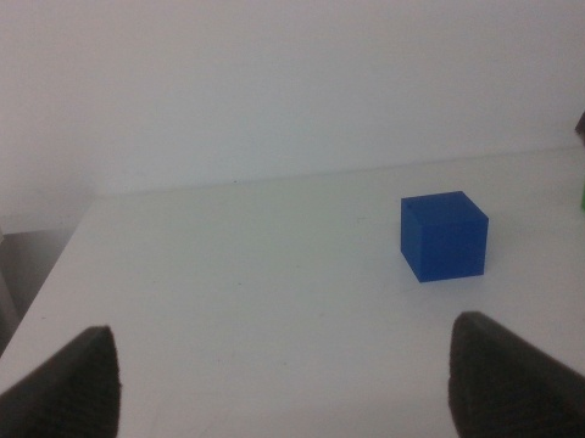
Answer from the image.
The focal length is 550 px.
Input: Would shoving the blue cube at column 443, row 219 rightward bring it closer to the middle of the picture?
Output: no
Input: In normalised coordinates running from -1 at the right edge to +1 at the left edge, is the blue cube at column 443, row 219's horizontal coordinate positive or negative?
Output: negative
